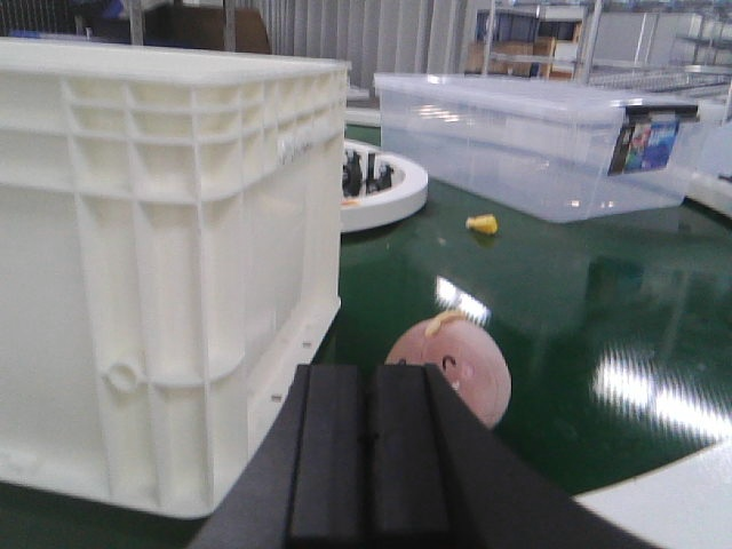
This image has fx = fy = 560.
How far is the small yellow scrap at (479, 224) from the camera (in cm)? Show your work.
Physical size: about 4.6 cm
Opposite edges: (466, 224), (498, 224)
Size in pixels = 498 - 466 = 32 px
Distance = focal length * physical size / size in pixels = 560 * 4.6 / 32 = 80.5 cm
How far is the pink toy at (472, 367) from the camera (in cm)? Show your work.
Physical size: about 7.6 cm
Opposite edges: (409, 328), (510, 391)
Size in pixels = sqrt((510 - 409)^2 + (391 - 328)^2) = 119 px
Distance = focal length * physical size / size in pixels = 560 * 7.6 / 119 = 35.8 cm
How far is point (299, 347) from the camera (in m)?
0.453
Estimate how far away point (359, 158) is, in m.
1.158
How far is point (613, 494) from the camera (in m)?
0.329
